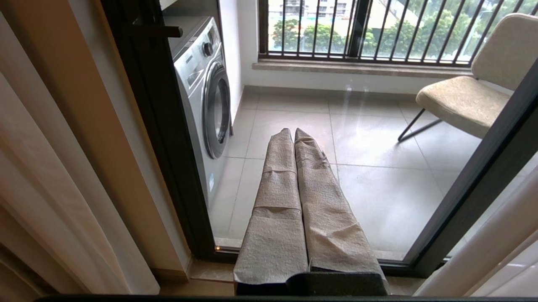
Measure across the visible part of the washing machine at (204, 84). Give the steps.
Real size ≈ 78.7 cm
Endpoints: (190, 16), (222, 170)
Apparent size = √((222 - 190)² + (170 - 16)²) = 157 px
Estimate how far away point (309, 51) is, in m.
2.103
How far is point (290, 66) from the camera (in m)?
2.075
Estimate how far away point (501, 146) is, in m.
0.712
